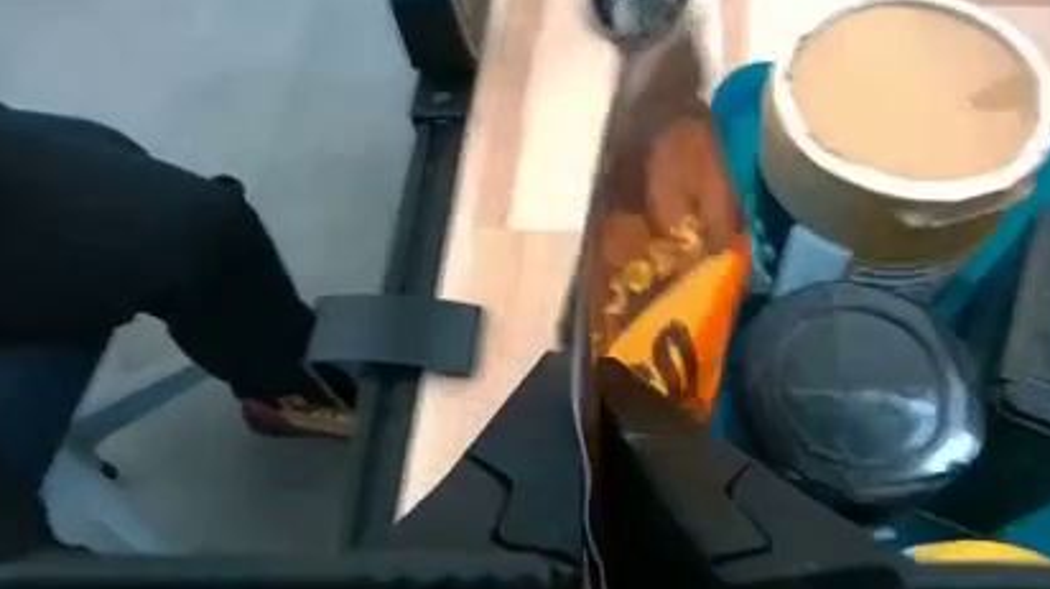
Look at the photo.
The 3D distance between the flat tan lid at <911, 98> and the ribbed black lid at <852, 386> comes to 67 mm.
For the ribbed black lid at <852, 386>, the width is 40 mm.
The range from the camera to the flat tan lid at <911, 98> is 178 mm.
